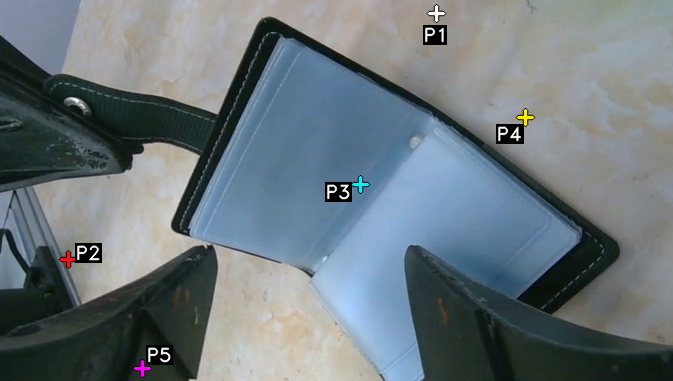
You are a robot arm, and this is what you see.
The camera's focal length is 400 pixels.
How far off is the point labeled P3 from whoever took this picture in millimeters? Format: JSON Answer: {"result_mm": 167}
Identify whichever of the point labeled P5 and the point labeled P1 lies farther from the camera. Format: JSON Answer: {"result": "point labeled P1"}
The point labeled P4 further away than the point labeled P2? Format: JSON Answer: {"result": false}
